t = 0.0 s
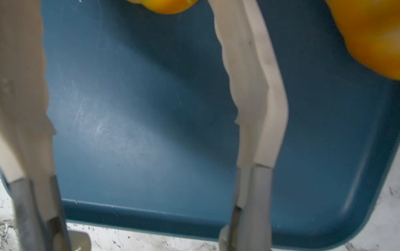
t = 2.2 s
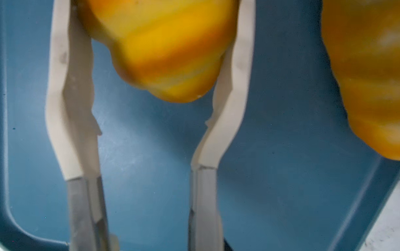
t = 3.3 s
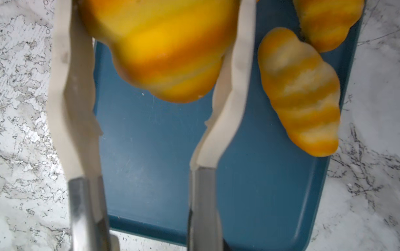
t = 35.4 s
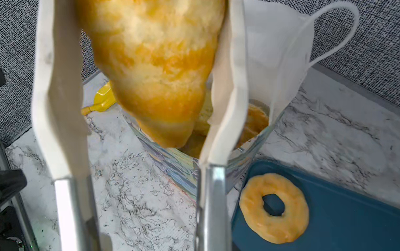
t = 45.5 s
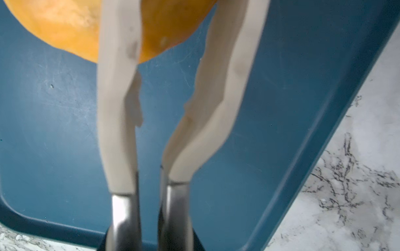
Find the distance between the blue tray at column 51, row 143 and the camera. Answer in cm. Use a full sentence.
The blue tray at column 51, row 143 sits 16.4 cm from the camera.
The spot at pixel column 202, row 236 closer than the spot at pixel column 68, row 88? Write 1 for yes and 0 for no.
0
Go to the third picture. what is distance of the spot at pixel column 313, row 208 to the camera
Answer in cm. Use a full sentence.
The spot at pixel column 313, row 208 appears at a camera distance of 28.0 cm.
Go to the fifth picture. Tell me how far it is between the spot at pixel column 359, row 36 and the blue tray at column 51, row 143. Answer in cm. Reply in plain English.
Straight-line distance, the spot at pixel column 359, row 36 to the blue tray at column 51, row 143: 23.5 cm.
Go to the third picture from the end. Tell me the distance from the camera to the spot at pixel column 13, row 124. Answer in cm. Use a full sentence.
The camera sees the spot at pixel column 13, row 124 at a depth of 22.5 cm.
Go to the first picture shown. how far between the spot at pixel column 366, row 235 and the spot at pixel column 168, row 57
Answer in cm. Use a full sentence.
The 3D distance between the spot at pixel column 366, row 235 and the spot at pixel column 168, row 57 comes to 20.3 cm.
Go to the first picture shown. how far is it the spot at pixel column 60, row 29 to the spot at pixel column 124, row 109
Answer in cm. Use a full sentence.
Measured point to point, the spot at pixel column 60, row 29 and the spot at pixel column 124, row 109 are 6.5 cm apart.
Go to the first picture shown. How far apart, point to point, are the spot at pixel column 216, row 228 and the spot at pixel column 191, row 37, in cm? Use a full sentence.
Measured point to point, the spot at pixel column 216, row 228 and the spot at pixel column 191, row 37 are 13.5 cm apart.
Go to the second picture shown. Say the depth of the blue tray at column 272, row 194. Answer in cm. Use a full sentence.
The distance from the camera to the blue tray at column 272, row 194 is 17.6 cm.
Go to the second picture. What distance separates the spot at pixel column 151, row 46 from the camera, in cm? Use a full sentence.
In camera coordinates, the spot at pixel column 151, row 46 has a depth of 7.3 cm.
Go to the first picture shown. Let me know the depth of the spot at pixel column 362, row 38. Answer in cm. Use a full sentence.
The spot at pixel column 362, row 38 is at a depth of 13.8 cm.
